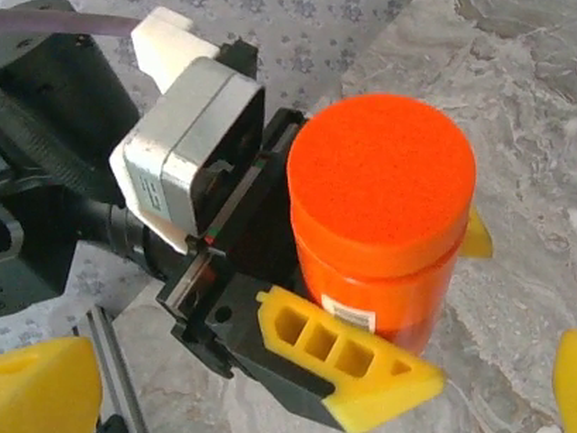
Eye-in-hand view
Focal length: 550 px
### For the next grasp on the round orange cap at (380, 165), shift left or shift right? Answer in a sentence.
Relative to the gripper, the round orange cap at (380, 165) is on the right.

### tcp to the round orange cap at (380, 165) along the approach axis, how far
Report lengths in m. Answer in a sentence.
The fingertips would come level with the round orange cap at (380, 165) after a forward move of 0.060 m.

